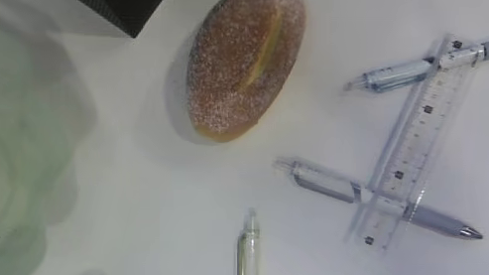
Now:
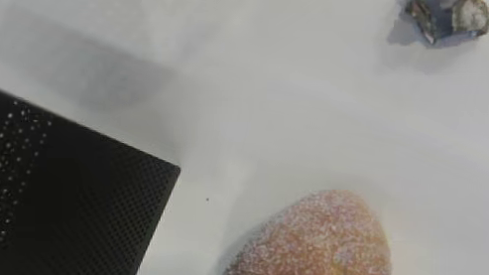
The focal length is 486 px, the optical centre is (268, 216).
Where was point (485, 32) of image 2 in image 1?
out of view
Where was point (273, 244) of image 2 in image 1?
out of view
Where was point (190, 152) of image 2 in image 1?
out of view
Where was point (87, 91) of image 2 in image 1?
out of view
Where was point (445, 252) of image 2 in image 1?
[333, 38]
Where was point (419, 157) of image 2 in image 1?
out of view
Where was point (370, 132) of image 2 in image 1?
out of view
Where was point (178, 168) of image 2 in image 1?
out of view
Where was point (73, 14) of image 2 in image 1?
out of view
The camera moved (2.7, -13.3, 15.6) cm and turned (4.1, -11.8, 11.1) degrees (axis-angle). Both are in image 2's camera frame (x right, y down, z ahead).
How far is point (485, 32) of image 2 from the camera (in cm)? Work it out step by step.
In image 1: out of view, so can't triangulate
Depth: about 19.7 cm
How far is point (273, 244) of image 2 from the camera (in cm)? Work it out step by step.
In image 1: out of view, so can't triangulate
Depth: about 15.8 cm
